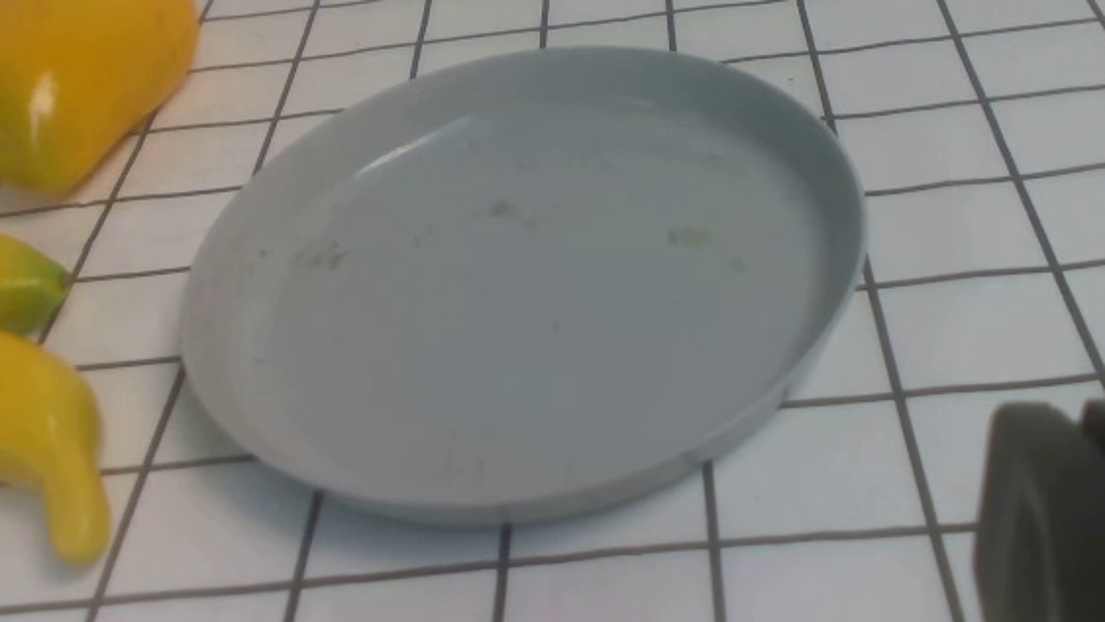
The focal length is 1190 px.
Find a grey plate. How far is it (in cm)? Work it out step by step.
Pixel: (530, 279)
Endpoints: (178, 337), (866, 238)
Size in pixels = sqrt((866 - 178)^2 + (337 - 238)^2) = 695 px
True size ≈ 19.7 cm
Depth = focal length * true size / size in pixels = 1190 * 19.7 / 695 = 33.7 cm
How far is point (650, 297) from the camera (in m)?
0.351
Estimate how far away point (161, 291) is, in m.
0.394
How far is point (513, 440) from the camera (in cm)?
31.7
